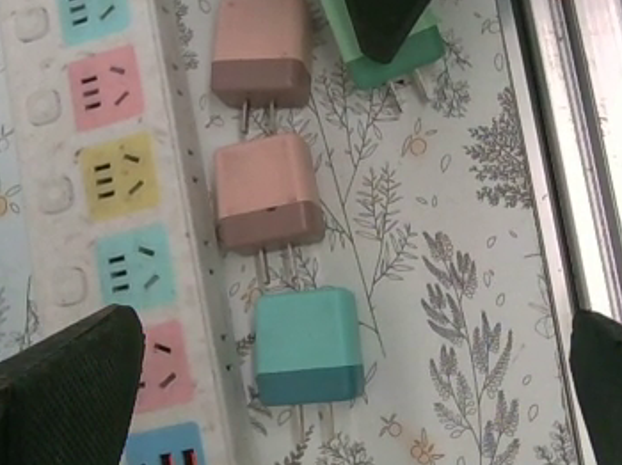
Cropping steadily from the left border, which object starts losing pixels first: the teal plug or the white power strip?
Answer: the white power strip
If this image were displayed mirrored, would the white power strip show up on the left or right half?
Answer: right
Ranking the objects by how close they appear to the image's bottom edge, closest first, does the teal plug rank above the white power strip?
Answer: yes
